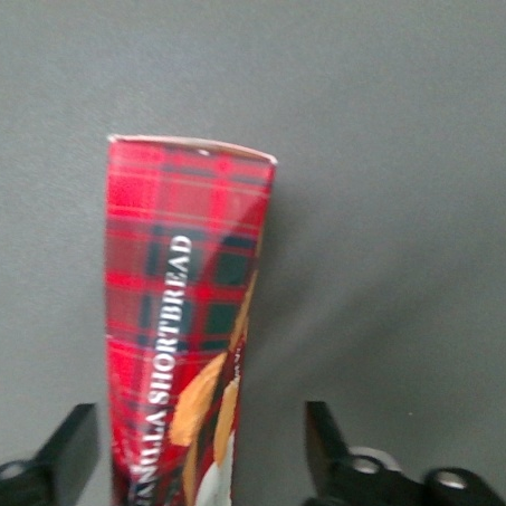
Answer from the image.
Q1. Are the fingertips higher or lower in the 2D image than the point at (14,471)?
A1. higher

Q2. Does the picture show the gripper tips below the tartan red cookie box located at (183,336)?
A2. yes

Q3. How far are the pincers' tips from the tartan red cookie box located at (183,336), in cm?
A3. 7.1 cm

